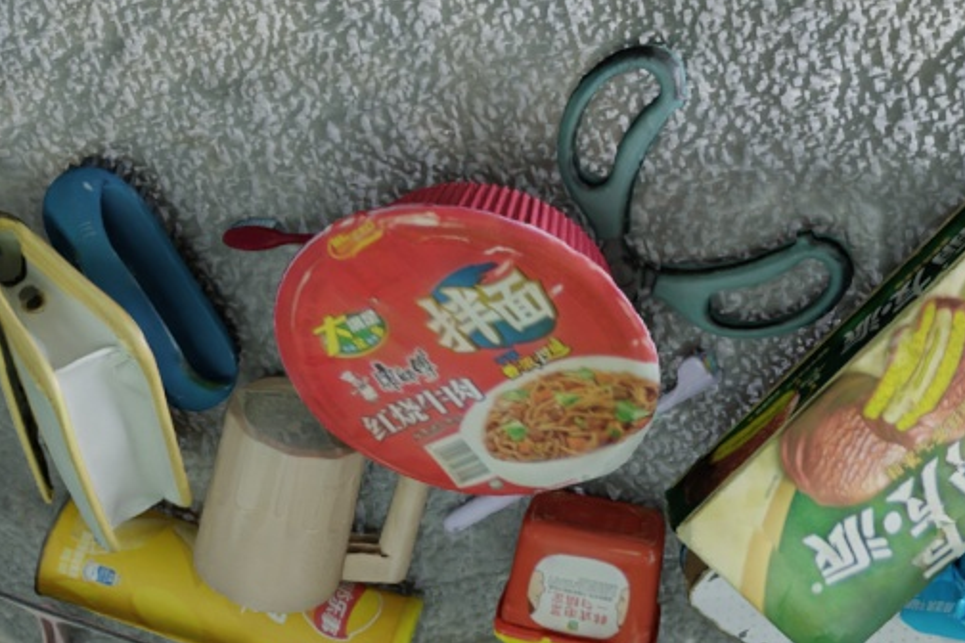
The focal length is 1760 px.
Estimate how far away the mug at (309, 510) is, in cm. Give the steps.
Edges: (290, 382), (233, 603)
Real span across the line of sight ≈ 12.6 cm
Span in the image = √((290 − 233)² + (603 − 382)²) = 228 px
Depth = focal length × real span ÷ span in the image = 1760 × 12.6 ÷ 228 = 97.3 cm
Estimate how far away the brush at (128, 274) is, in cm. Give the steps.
Edges: (62, 172), (228, 396)
Real span across the line of sight ≈ 14.4 cm
Span in the image = √((228 − 62)² + (396 − 172)²) = 279 px
Depth = focal length × real span ÷ span in the image = 1760 × 14.4 ÷ 279 = 90.8 cm
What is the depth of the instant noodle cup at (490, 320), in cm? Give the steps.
Edges: (276, 344), (655, 344)
Real span across the line of sight ≈ 18.9 cm
Span in the image = 655 − 276 = 379 px
Depth = focal length × real span ÷ span in the image = 1760 × 18.9 ÷ 379 = 87.8 cm
